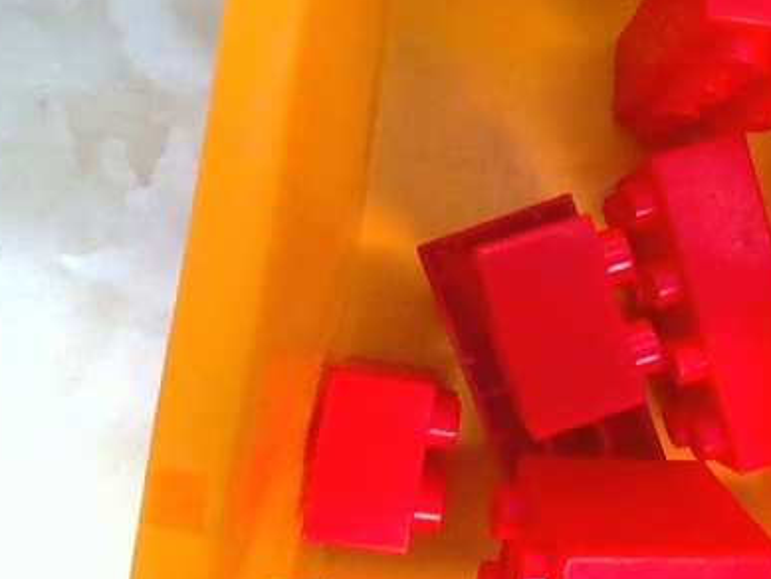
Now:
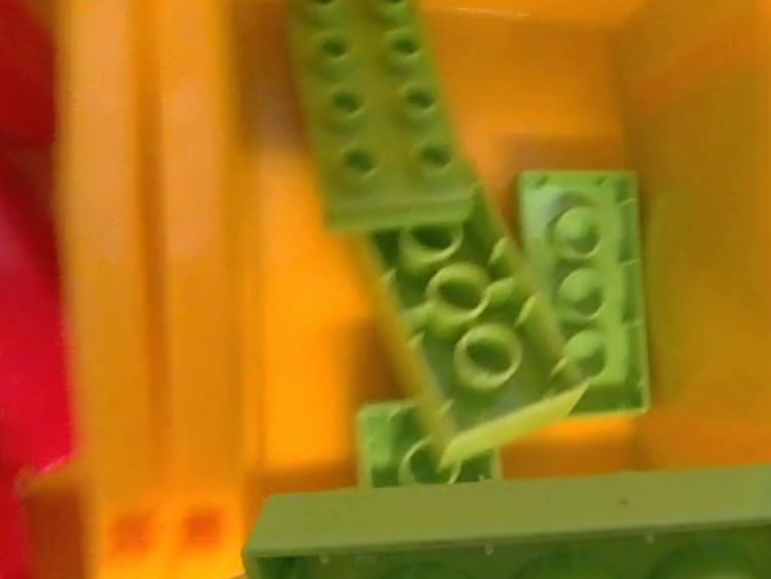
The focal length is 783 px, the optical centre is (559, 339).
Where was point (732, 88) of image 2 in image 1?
out of view
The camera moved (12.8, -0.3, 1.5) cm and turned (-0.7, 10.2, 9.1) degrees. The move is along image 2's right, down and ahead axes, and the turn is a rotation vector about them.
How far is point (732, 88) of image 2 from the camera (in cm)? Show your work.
Match in image 1: out of view, so can't triangulate
Estimated depth ≈ 16.6 cm
